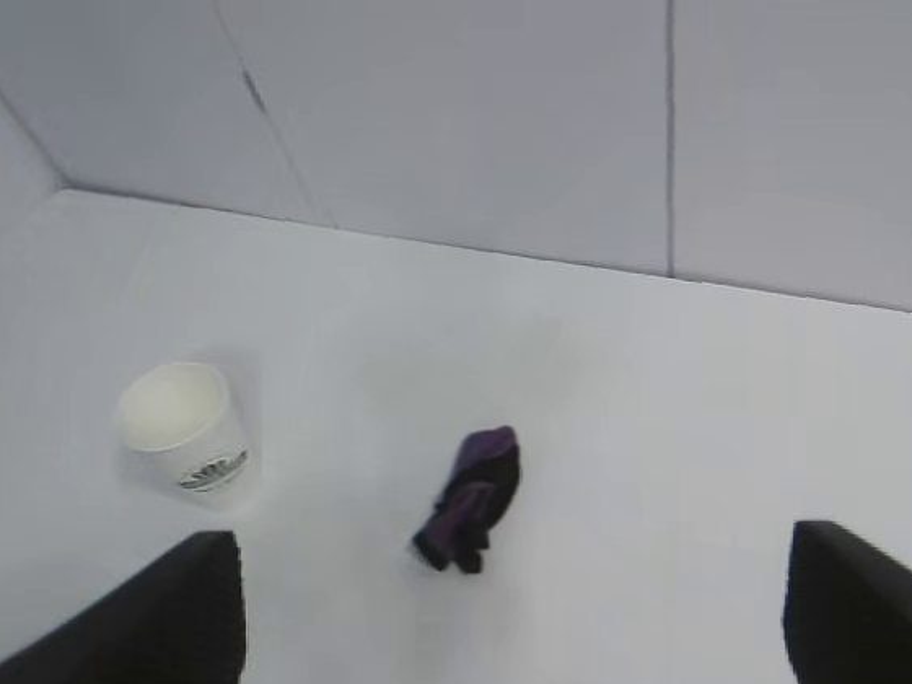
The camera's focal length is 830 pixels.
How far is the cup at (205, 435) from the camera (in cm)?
63.2
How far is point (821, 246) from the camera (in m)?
0.66
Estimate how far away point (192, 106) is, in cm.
80.2
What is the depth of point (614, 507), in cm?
62.4
